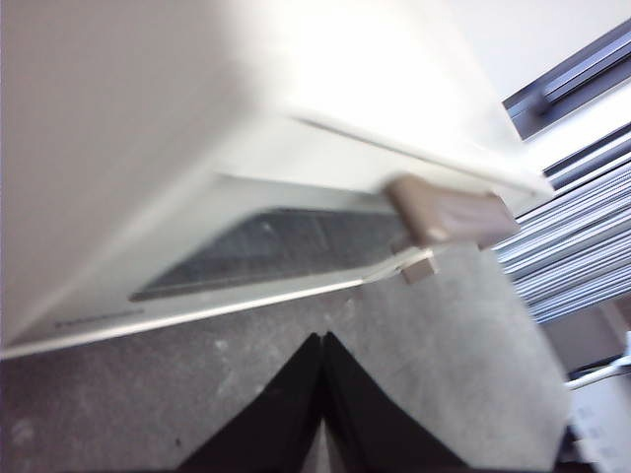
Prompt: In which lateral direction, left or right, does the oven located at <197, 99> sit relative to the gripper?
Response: Left

